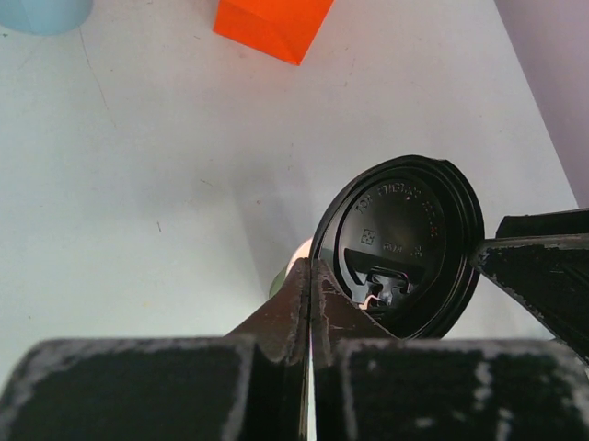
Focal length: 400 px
The scene depth at the surface at <28, 231> is 35.7 centimeters.
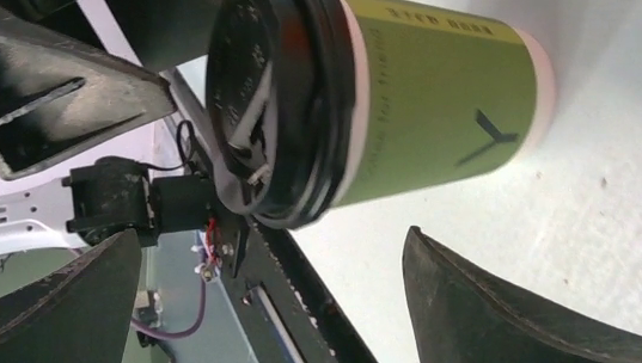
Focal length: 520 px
The scene depth at the surface at <631, 56> is 18.1 centimeters.
